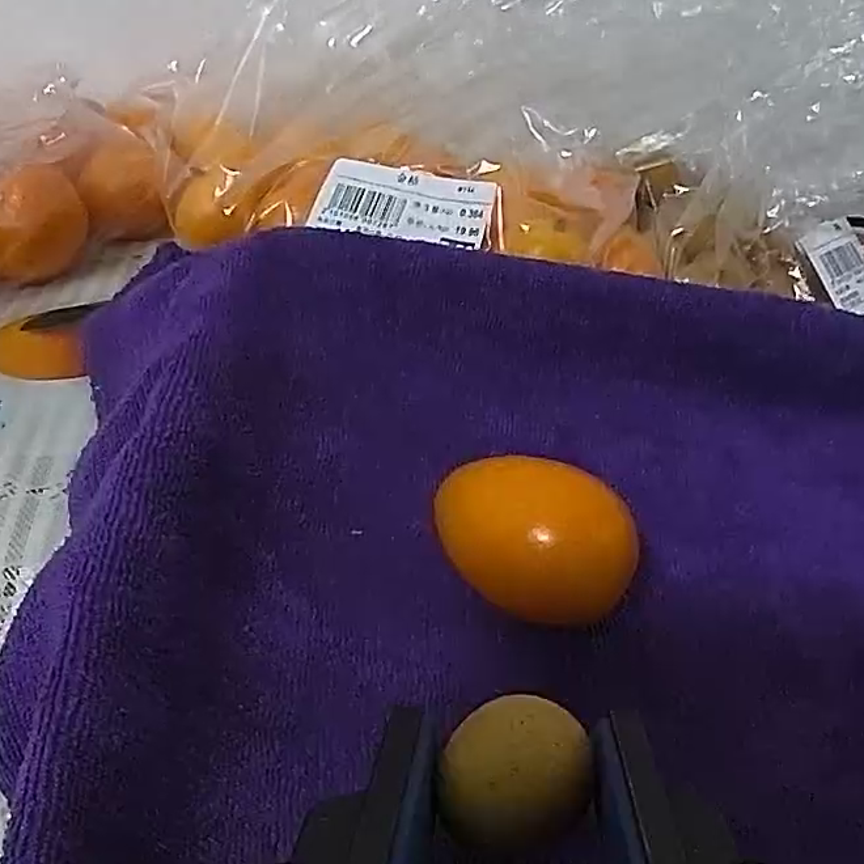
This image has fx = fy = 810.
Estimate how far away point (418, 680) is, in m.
0.148
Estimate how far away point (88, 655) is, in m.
0.106
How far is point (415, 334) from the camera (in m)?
0.201
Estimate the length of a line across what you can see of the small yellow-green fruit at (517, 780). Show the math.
Real span ~ 2.2 cm
Endpoints: (512, 696), (522, 842)
Apparent span = sqrt((522 - 512)**2 + (842 - 696)**2) = 146 px
